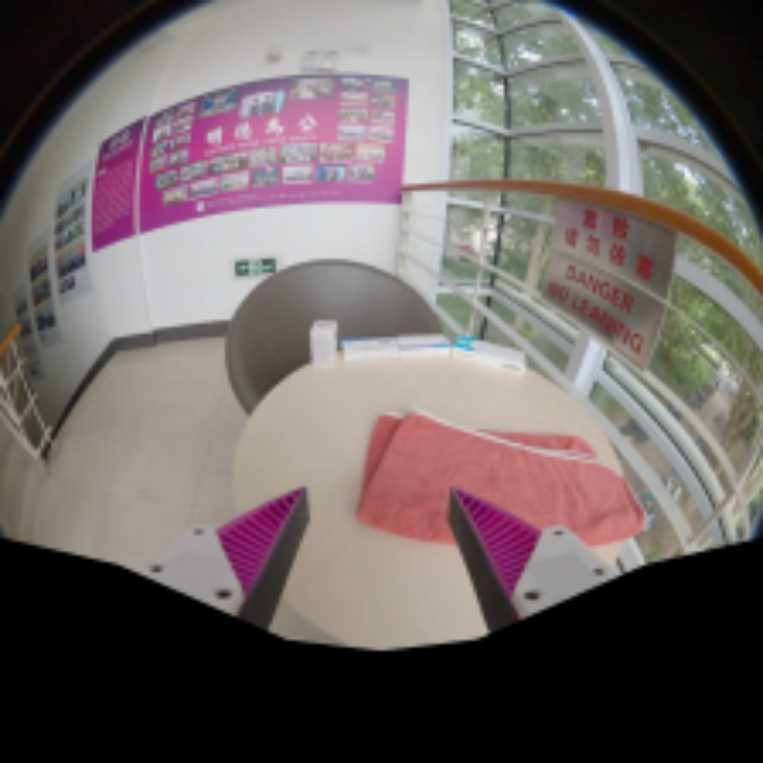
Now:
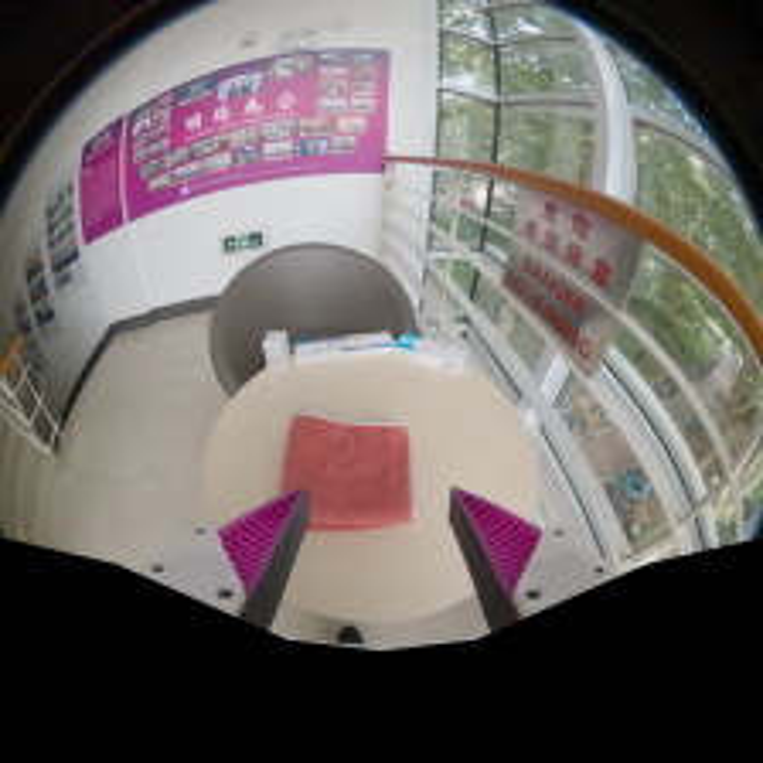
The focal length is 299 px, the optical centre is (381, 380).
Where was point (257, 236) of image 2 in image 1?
[270, 262]
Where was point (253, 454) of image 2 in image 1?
[303, 454]
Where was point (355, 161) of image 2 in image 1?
[373, 191]
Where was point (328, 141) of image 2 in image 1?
[347, 168]
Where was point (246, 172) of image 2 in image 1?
[264, 193]
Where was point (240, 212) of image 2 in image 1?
[254, 236]
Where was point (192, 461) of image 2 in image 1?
[193, 487]
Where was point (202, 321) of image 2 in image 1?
[209, 346]
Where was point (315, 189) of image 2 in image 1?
[331, 216]
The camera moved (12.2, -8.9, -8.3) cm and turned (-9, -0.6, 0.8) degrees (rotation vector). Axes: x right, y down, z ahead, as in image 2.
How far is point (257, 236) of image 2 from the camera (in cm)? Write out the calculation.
Same point in image 1: (270, 262)
Lens distortion: too large to triangulate
Estimated depth: about 200.1 cm
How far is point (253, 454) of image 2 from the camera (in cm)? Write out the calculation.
Same point in image 1: (303, 454)
Lens distortion: too large to triangulate
Estimated depth: about 46.9 cm
